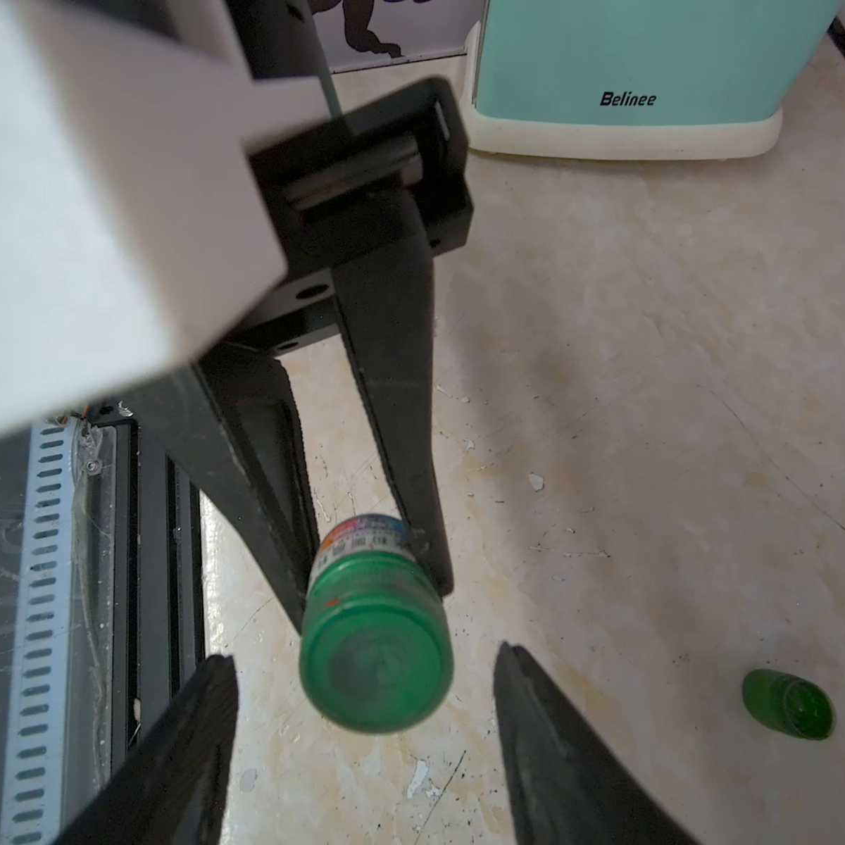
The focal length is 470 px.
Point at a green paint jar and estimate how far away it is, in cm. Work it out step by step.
Pixel: (377, 658)
Endpoints: (303, 623), (446, 623)
Size in the image = 446 - 303 = 143 px
Actual size ≈ 3.0 cm
Depth = focal length · actual size / size in the image = 470 · 3.0 / 143 = 9.9 cm
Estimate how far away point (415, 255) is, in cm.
9.2
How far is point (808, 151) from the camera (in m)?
0.46
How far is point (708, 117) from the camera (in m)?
0.40
